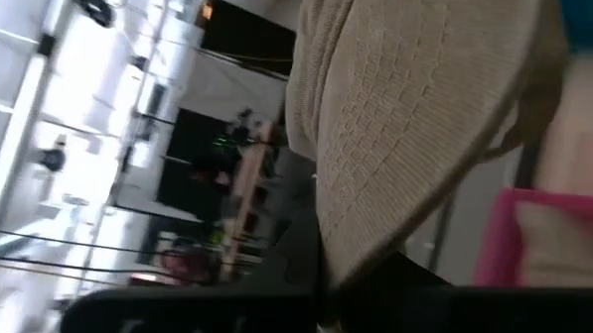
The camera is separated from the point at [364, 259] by 68 millimeters.
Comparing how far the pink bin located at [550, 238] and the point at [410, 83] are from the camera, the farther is the pink bin located at [550, 238].
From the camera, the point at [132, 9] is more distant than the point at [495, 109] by 3719 millimeters.
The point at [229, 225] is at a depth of 2756 millimeters.
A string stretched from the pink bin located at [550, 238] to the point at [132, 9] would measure 4518 millimeters.
